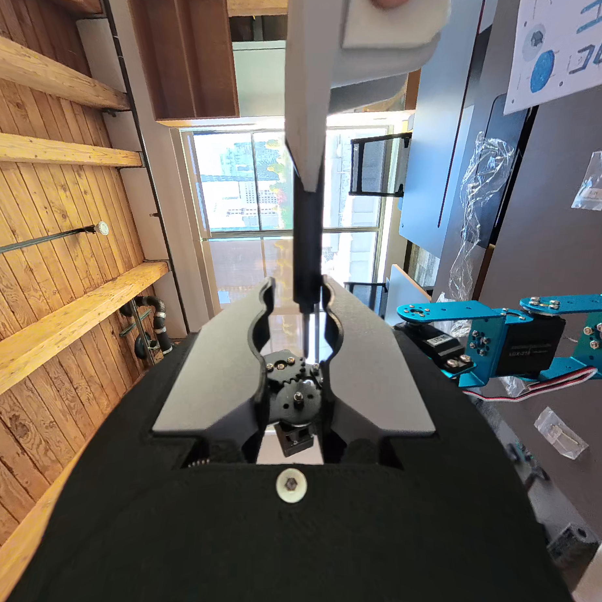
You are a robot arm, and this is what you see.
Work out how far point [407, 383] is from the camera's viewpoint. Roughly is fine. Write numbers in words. Seven centimetres
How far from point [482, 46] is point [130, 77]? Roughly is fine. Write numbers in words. Three hundred one centimetres
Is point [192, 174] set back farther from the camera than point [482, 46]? Yes
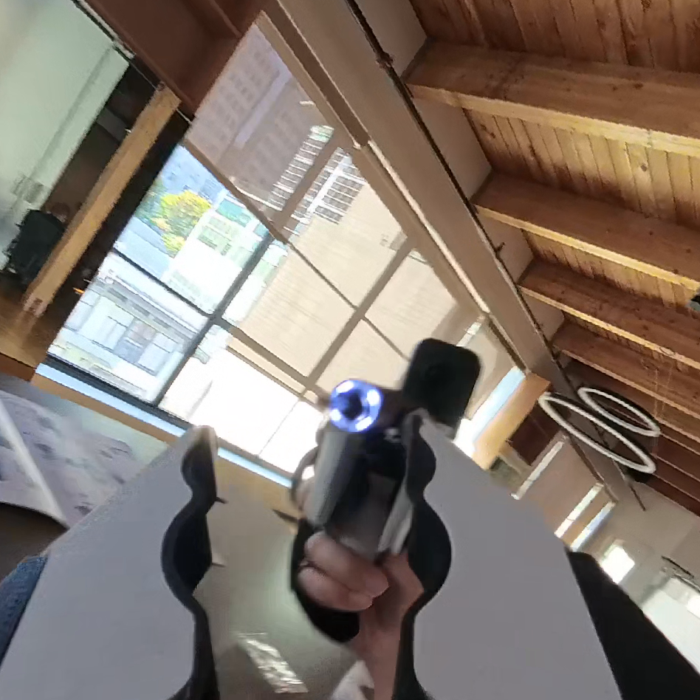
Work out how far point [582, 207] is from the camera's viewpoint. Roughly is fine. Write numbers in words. Four hundred sixty-eight centimetres
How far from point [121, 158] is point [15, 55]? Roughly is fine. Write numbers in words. Fifty-five centimetres
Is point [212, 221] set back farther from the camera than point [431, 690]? Yes
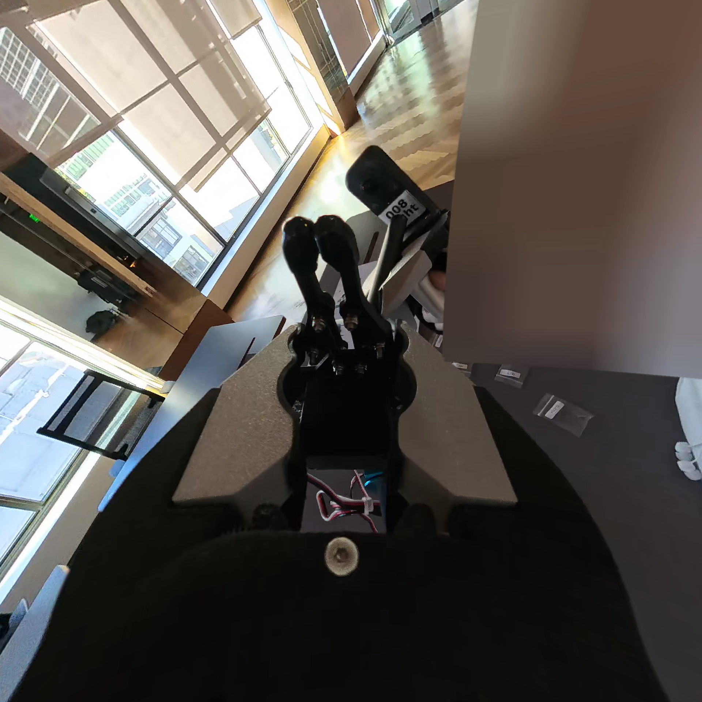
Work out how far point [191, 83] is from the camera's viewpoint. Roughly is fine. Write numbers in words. Three hundred seventy-eight centimetres
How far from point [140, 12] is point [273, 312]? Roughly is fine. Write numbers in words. Three hundred sixty-nine centimetres
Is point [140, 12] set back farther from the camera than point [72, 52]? Yes
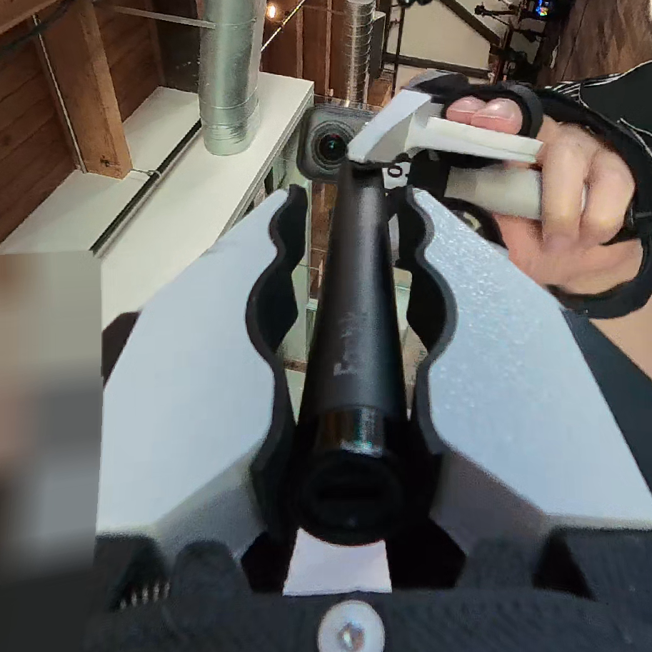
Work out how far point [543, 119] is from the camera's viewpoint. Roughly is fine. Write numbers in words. Twenty-five centimetres
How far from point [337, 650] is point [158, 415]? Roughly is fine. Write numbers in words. Four centimetres
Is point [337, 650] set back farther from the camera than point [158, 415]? No
